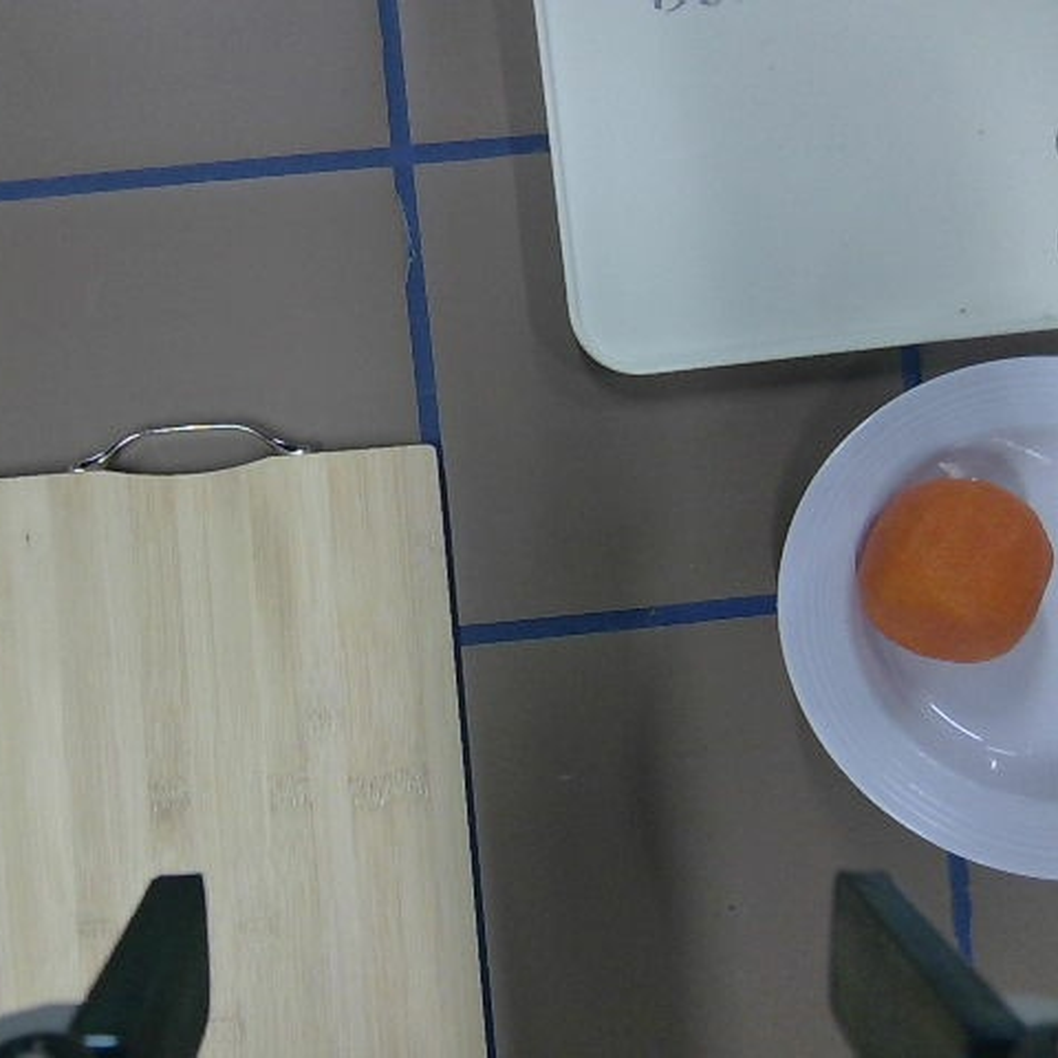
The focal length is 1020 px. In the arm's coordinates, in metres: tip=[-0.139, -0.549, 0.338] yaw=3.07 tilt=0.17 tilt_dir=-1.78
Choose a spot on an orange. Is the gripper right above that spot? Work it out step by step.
Orange: pixel (957, 556)
Going straight down, the gripper lands at: (448, 692)
Gap right in the picture: about 0.230 m
Gap up in the picture: about 0.061 m
Picture right, in the arm's axes = (cos(yaw), sin(yaw)) = (cos(3.07), sin(3.07)) = (-0.997, 0.072)
Picture up, in the arm's axes = (-sin(yaw), cos(yaw)) = (-0.072, -0.997)
Move = gap right * picture right + gap up * picture up = 0.230 * (-0.997, 0.072) + 0.061 * (-0.072, -0.997) = (-0.234, -0.044) m
New position = tip + move = (-0.139, -0.549) + (-0.234, -0.044) = (-0.373, -0.593) m
Distance to move = sqrt((-0.234)^2 + (-0.044)^2) = 0.238 m
Lined up (within 0.02 m)? 0.238 >= 0.02, so no
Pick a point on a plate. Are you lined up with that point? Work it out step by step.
Plate: pixel (1001, 759)
Going straight down, the gripper lands at: (448, 692)
Gap right in the picture: about 0.274 m
Gap up in the picture: about -0.038 m
Picture right, in the arm's axes = (cos(yaw), sin(yaw)) = (cos(3.07), sin(3.07)) = (-0.997, 0.072)
Picture up, in the arm's axes = (-sin(yaw), cos(yaw)) = (-0.072, -0.997)
Move = gap right * picture right + gap up * picture up = 0.274 * (-0.997, 0.072) + (-0.038) * (-0.072, -0.997) = (-0.270, 0.058) m
New position = tip + move = (-0.139, -0.549) + (-0.270, 0.058) = (-0.409, -0.491) m
Distance to move = sqrt((-0.270)^2 + 0.058^2) = 0.276 m
Lined up (within 0.02 m)? 0.276 >= 0.02, so no
